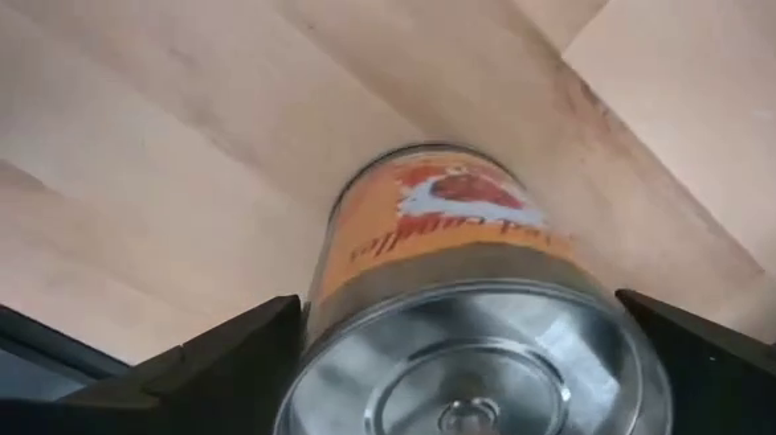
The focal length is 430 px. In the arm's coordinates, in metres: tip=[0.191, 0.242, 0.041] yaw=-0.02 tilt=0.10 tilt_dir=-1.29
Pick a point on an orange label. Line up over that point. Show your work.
Orange label: pixel (437, 200)
Spot straight below the gripper: (462, 307)
Error right in the picture ~ -0.007 m
Error up in the picture ~ 0.028 m
Picture right, in the arm's axes = (cos(yaw), sin(yaw)) = (cos(-0.02), sin(-0.02)) = (1.000, -0.020)
Picture up, in the arm's axes = (-sin(yaw), cos(yaw)) = (0.020, 1.000)
Move = error right * picture right + error up * picture up = -0.007 * (1.000, -0.020) + 0.028 * (0.020, 1.000) = (-0.006, 0.028) m
Target = tip + move = (0.191, 0.242) + (-0.006, 0.028) = (0.185, 0.270) m
Length of the move = sqrt((-0.006)**2 + 0.028**2) = 0.029 m
Lined up to begin with (within 0.02 m)? 0.029 >= 0.02, so no
